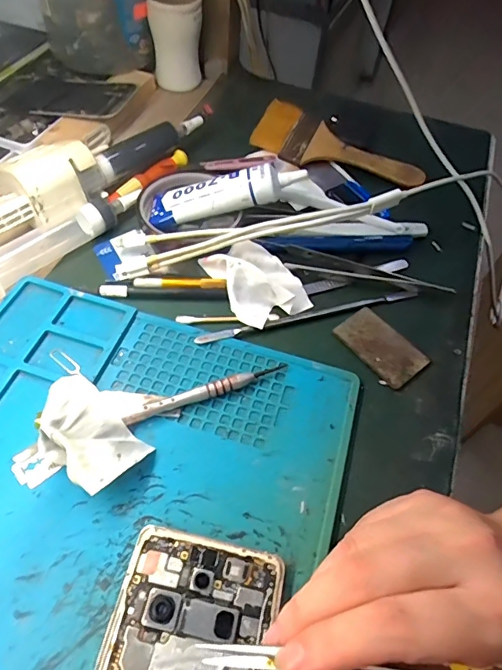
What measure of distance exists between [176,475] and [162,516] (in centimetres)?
2.3

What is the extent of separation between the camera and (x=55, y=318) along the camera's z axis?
0.311 metres

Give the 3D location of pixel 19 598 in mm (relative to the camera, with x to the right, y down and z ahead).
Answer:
(-110, 125, 218)

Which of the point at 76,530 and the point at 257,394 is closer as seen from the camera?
the point at 76,530

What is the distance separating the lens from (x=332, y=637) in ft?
0.554

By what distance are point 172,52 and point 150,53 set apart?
2.4cm

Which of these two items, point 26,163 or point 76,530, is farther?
point 26,163

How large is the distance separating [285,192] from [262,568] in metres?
0.296

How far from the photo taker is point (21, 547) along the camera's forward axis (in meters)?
0.231

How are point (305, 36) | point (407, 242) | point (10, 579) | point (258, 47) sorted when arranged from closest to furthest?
point (10, 579)
point (407, 242)
point (258, 47)
point (305, 36)

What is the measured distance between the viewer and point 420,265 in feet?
1.182

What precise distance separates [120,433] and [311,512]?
11.6 centimetres

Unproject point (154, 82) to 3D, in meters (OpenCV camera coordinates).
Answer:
(-0.104, -0.273, 0.495)

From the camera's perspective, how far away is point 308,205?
0.394m

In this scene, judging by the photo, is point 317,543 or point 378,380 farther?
point 378,380

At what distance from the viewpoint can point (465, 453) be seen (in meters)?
1.070

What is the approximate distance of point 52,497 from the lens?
0.246 m

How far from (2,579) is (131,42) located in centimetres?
48.8

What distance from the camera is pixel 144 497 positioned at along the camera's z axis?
0.250m

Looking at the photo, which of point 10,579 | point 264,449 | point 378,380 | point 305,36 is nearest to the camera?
point 10,579

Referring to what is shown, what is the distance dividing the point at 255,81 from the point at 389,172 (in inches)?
8.58

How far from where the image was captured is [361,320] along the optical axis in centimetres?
32.8

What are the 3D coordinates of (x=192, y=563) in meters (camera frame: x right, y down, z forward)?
(-0.029, 0.113, 0.226)
